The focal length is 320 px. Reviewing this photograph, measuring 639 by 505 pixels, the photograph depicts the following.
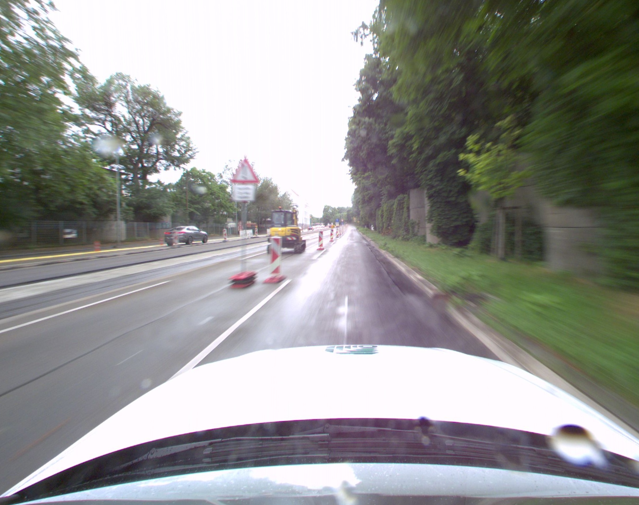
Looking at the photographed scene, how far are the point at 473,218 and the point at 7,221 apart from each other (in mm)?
33339

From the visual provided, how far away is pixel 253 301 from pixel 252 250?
1551 cm

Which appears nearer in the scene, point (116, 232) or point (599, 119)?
point (599, 119)

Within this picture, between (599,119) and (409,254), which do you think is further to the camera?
(409,254)

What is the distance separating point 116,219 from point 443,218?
32.3 meters

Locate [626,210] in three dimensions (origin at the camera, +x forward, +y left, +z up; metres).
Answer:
(4.81, -5.09, 0.68)

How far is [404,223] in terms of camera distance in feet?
86.2

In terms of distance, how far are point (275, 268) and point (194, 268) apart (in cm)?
450

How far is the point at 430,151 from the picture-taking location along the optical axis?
1585cm

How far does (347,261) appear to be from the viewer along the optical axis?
1383cm

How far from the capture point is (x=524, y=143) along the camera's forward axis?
501 cm

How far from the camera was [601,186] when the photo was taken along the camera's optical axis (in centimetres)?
486

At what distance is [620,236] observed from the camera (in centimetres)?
463

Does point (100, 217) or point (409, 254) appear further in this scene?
point (100, 217)

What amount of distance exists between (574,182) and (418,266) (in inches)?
208

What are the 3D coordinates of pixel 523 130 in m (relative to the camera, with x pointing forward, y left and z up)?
(5.59, -3.91, 2.29)

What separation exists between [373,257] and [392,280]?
655cm

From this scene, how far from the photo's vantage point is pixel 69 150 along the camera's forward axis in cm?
2442

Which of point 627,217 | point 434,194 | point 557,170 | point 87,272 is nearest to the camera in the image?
point 627,217

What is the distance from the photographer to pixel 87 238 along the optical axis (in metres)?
38.3

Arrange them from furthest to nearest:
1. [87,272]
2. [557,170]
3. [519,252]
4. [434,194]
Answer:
[434,194] → [87,272] → [519,252] → [557,170]

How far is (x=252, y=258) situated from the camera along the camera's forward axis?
1586cm

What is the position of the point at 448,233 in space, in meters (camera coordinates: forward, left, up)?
(16.49, -6.97, 1.03)
